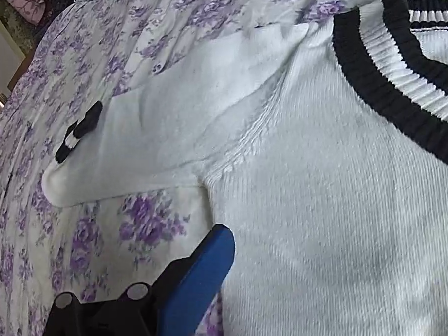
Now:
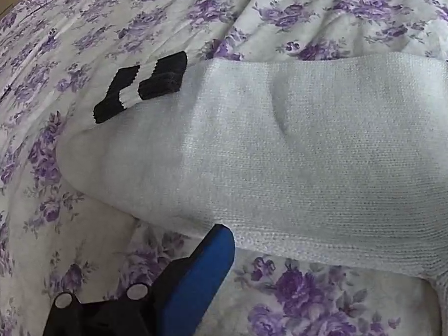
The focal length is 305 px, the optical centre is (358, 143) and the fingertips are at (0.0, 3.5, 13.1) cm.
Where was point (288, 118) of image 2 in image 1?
[144, 115]
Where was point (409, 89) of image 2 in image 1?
[207, 63]
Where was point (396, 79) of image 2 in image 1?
[200, 60]
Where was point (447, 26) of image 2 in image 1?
out of view
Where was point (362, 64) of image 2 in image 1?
[186, 60]
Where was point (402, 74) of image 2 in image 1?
[205, 54]
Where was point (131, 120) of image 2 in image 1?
[77, 152]
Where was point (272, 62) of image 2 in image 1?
[141, 85]
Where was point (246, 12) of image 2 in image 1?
[130, 57]
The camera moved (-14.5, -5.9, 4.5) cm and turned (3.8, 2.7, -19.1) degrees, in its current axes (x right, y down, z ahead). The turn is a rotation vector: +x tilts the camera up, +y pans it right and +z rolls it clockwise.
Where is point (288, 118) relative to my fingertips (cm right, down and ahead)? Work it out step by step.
Same point in image 1: (144, 115)
Lens distortion: too large to triangulate
Estimated depth ≈ 17.4 cm
Right of the camera = (x - centre x) × depth / focal length = (288 - 358) × 17.4 / 305 = -4.0 cm
Down from the camera = (y - centre y) × depth / focal length = (118 - 143) × 17.4 / 305 = -1.4 cm
From the fingertips = (right, down, depth) - fingertips = (-4.0, -1.4, 17.4) - (0.0, 3.5, 13.1) = (-4.0, -4.9, 4.3) cm
Between the fingers? no
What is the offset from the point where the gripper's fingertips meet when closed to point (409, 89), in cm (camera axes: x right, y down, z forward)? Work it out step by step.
Same point in image 1: (207, 63)
Lens distortion: too large to triangulate
Estimated depth ≈ 19.3 cm
Right of the camera = (x - centre x) × depth / focal length = (409 - 358) × 19.3 / 305 = 3.2 cm
Down from the camera = (y - centre y) × depth / focal length = (89 - 143) × 19.3 / 305 = -3.4 cm
From the fingertips = (right, down, depth) - fingertips = (3.2, -3.4, 19.3) - (0.0, 3.5, 13.1) = (3.2, -6.9, 6.2) cm
Between the fingers? no
